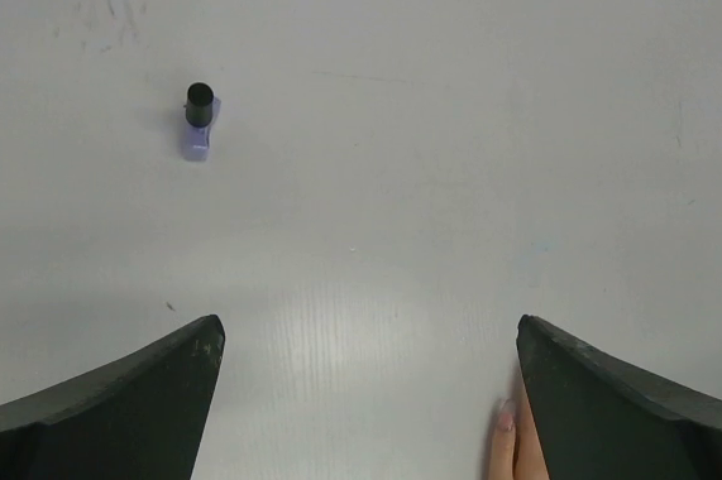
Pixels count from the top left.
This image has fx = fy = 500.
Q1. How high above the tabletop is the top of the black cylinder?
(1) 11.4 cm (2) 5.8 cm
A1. (2)

